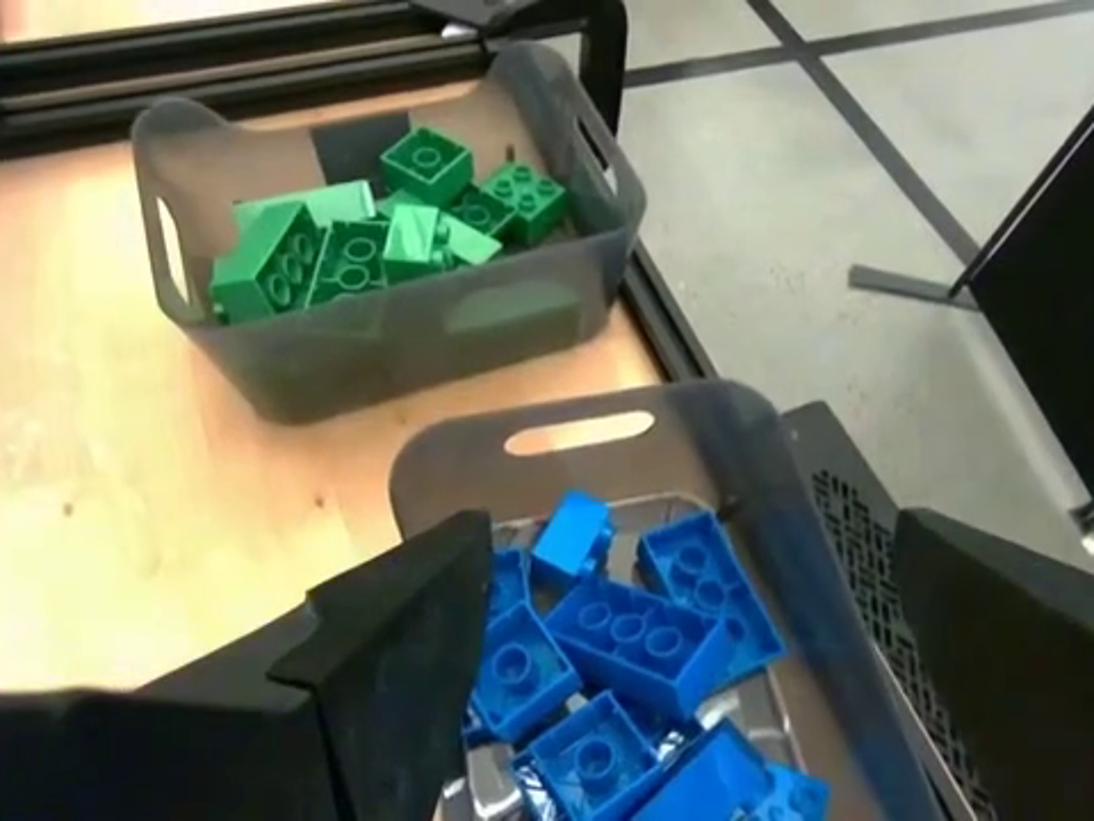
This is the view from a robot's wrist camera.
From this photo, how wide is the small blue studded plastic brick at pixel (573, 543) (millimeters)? Best guess: 26 mm.
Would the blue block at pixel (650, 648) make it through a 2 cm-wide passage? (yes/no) No.
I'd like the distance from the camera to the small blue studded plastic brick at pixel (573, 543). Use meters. Roughly 0.284 m from the viewpoint.
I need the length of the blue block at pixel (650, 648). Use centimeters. Maybe 6.8 cm.
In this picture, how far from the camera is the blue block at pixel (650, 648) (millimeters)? Estimated at 256 mm.
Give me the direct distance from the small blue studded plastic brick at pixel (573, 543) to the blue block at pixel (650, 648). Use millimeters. Around 51 mm, point to point.
